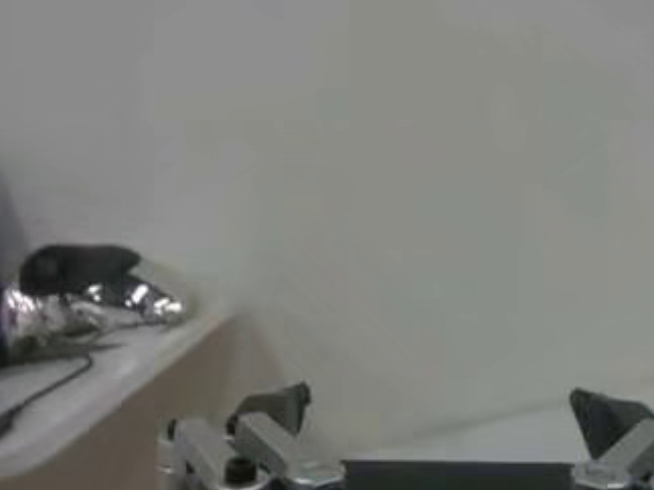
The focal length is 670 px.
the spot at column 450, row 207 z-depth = 0.689 metres
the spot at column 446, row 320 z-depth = 0.707 metres
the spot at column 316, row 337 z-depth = 0.748 metres
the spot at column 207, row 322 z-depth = 0.692 metres
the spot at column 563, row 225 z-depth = 0.662 metres
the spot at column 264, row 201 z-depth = 0.742 metres
